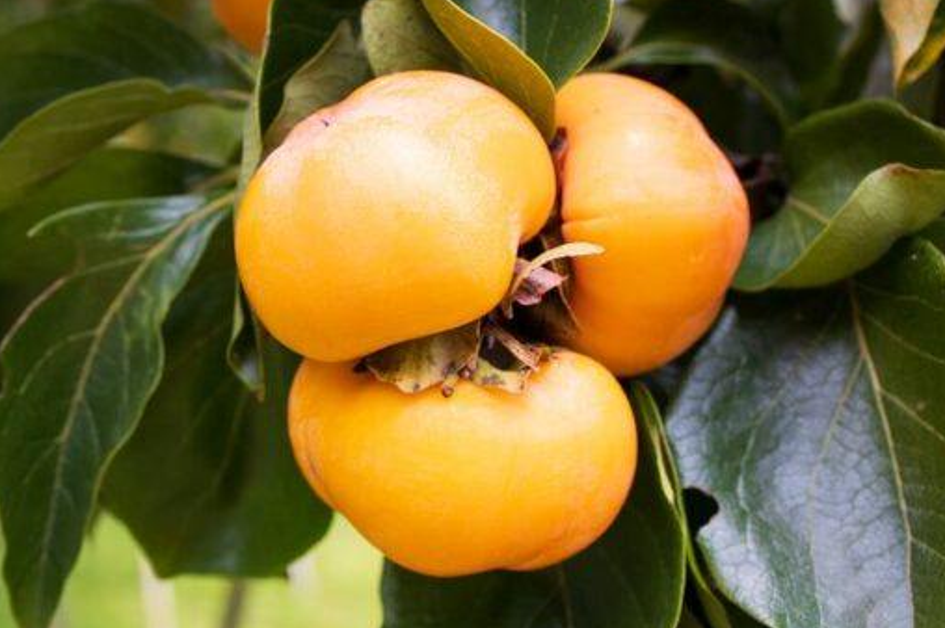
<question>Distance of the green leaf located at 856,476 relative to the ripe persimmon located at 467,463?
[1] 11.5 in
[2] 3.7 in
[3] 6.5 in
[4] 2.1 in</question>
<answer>[2] 3.7 in</answer>
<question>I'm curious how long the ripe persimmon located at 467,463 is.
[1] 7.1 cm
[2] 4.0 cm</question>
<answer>[1] 7.1 cm</answer>
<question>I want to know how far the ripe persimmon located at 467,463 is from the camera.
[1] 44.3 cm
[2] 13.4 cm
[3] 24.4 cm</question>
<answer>[1] 44.3 cm</answer>
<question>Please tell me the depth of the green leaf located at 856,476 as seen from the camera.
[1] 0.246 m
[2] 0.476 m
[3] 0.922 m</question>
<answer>[2] 0.476 m</answer>
